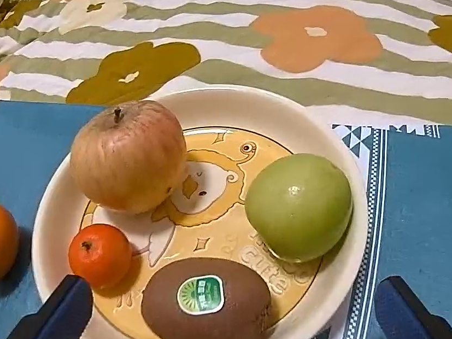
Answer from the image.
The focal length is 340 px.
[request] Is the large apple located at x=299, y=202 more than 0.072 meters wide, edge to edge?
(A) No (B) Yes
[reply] A
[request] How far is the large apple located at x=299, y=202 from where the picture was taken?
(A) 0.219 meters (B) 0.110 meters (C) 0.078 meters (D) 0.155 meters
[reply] D
